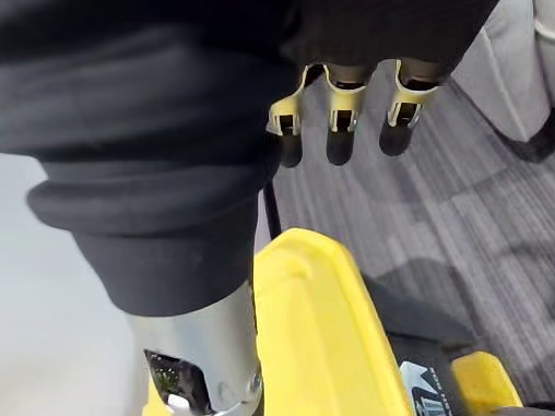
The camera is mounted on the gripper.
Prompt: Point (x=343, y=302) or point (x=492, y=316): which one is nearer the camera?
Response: Point (x=343, y=302)

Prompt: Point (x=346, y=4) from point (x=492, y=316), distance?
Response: 0.637m

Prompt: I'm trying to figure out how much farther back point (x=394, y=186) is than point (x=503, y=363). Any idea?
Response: 0.281m

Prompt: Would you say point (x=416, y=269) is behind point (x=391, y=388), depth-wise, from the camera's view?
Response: Yes

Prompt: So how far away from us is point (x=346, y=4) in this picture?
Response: 0.063m

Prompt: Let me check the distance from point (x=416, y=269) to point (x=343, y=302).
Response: 0.484m

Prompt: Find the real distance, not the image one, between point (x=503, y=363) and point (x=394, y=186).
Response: 0.421m

